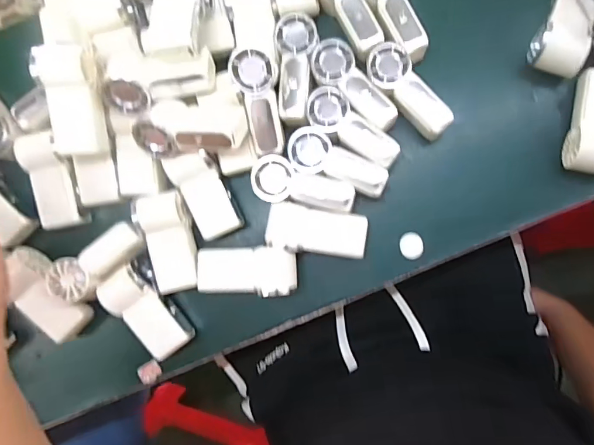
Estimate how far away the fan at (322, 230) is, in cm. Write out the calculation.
Opposite edges: (267, 222), (366, 241)
True size ≈ 9.7 cm
Apparent size = sqrt((366 - 267)^2 + (241 - 222)^2) = 101 px
Focal length ≈ 440 px
Depth = focal length * true size / apparent size = 440 * 9.7 / 101 = 42.3 cm
